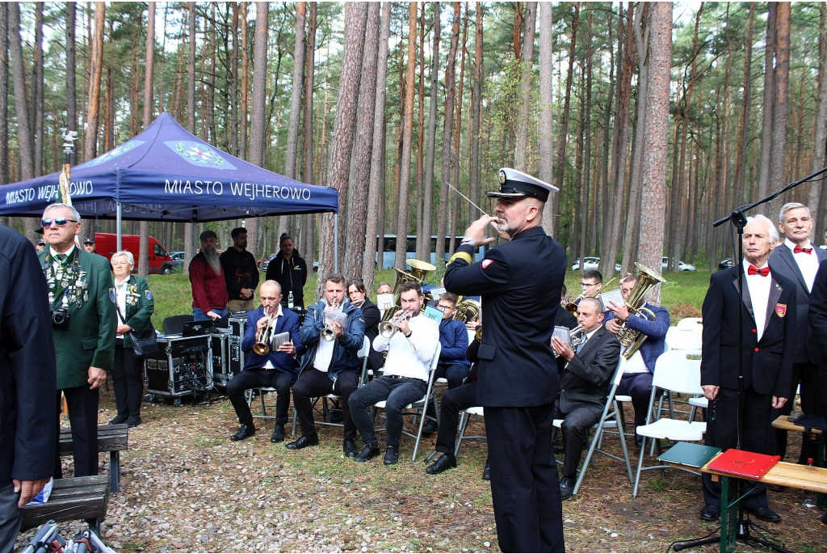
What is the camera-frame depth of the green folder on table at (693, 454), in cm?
345.3
